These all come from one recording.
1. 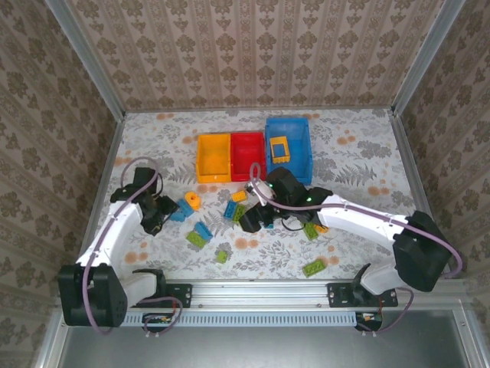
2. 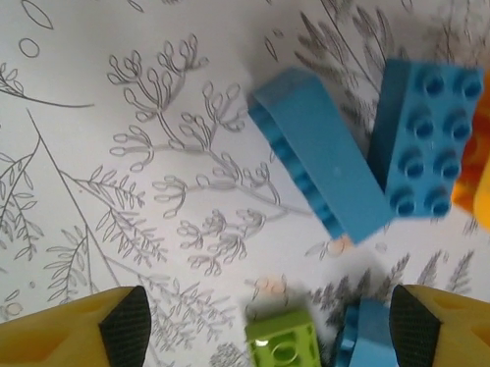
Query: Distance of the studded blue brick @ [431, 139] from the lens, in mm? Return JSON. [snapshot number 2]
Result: {"result_mm": 143}
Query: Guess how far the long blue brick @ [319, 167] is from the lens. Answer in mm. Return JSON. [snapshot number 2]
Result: {"result_mm": 128}
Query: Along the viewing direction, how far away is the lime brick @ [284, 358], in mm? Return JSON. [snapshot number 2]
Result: {"result_mm": 184}
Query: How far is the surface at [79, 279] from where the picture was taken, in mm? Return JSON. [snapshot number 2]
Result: {"result_mm": 164}
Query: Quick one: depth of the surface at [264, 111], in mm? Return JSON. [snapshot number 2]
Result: {"result_mm": 130}
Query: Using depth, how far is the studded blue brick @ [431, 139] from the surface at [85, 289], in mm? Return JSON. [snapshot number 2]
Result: {"result_mm": 154}
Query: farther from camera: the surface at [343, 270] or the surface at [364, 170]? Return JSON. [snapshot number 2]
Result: {"result": "surface at [343, 270]"}
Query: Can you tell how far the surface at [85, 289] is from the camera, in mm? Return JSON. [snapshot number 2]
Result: {"result_mm": 167}
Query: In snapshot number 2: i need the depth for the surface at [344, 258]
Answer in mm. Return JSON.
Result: {"result_mm": 183}
